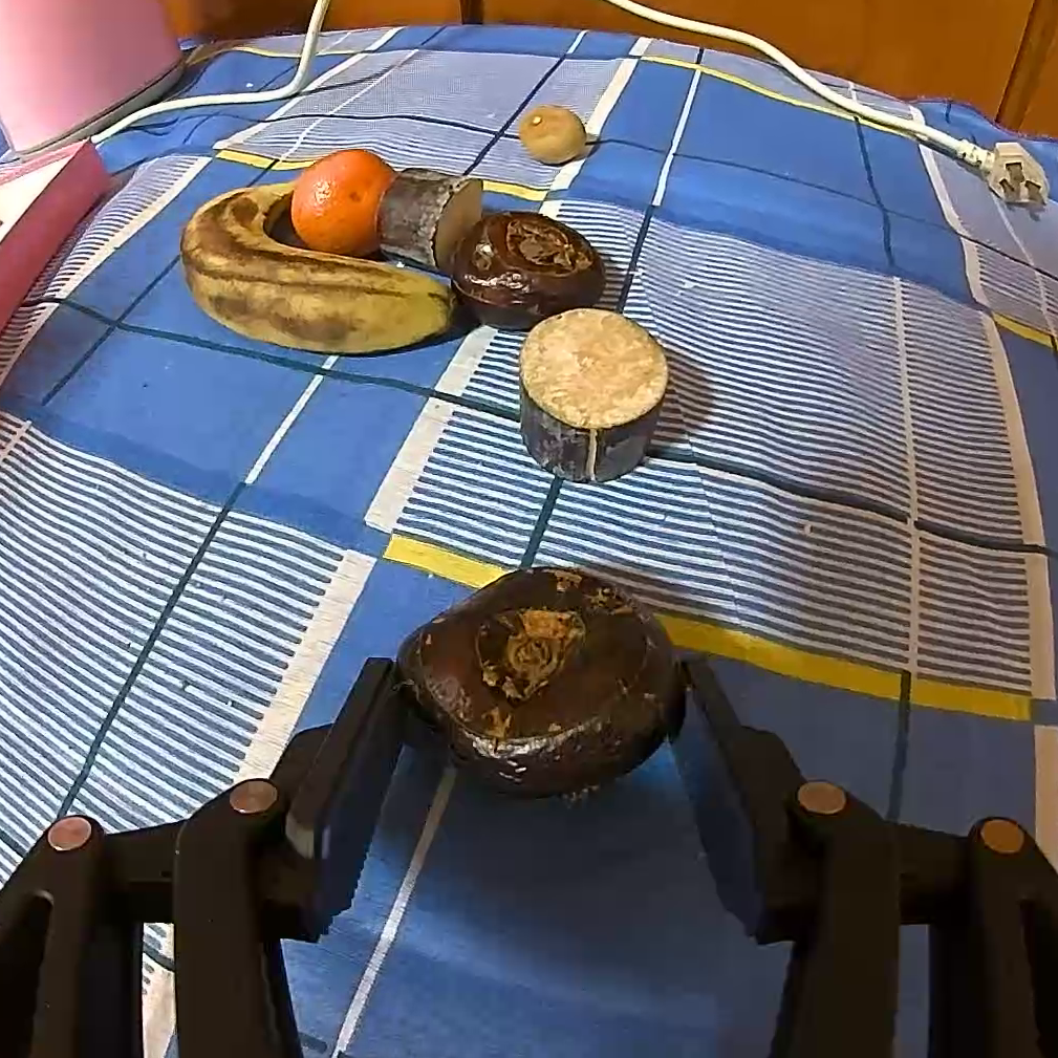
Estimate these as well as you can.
Would a ruler show the dark brown fruit at 551,684 as wider than 88 millimeters? Reply YES or NO.
Answer: NO
What's the camera depth reading for the orange at 336,196? Roughly is fine. Tell me briefly.
Answer: About 184 millimeters.
I'd like the distance from the camera to the small beige fruit at 551,130. Roughly is fine. Answer in a sentence.
Answer: I'd estimate 228 millimeters.
